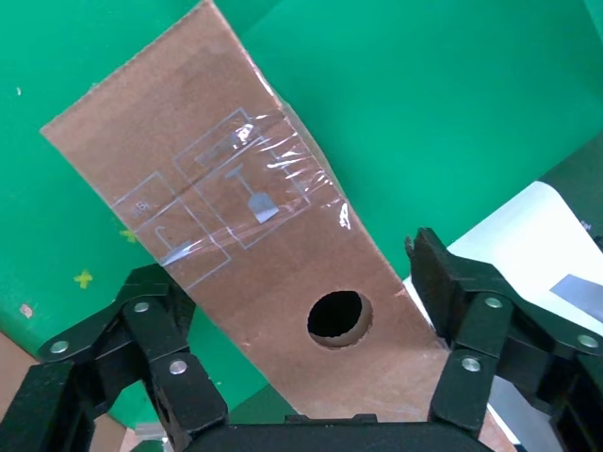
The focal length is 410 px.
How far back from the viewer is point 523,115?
35.1 centimetres

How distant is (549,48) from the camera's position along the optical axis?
0.34 meters

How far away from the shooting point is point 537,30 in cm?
33.0

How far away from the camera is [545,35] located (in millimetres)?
333

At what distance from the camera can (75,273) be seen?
331 mm

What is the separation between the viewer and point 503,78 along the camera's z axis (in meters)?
0.34

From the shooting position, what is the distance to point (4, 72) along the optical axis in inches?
10.92
